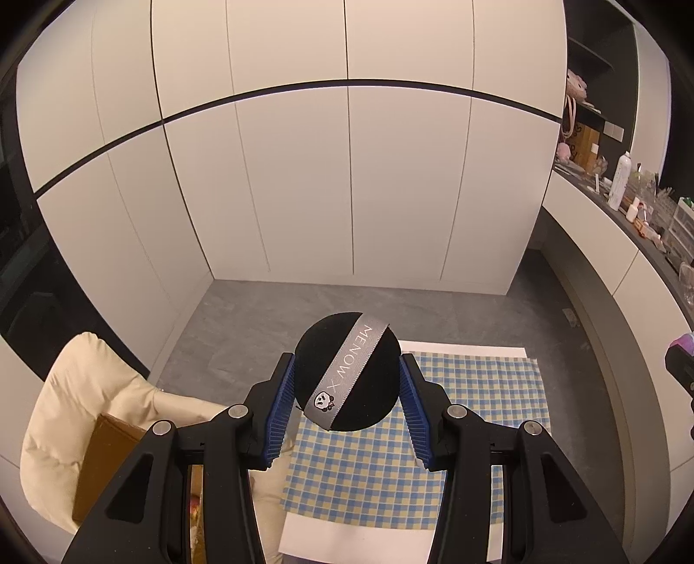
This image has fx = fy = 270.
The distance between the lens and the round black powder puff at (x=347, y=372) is 108 mm.
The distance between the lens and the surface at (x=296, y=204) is 1143 mm.
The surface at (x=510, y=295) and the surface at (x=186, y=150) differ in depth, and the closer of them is the surface at (x=186, y=150).
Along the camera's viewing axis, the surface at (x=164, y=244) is 1075 mm out.
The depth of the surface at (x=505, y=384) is 539 mm.
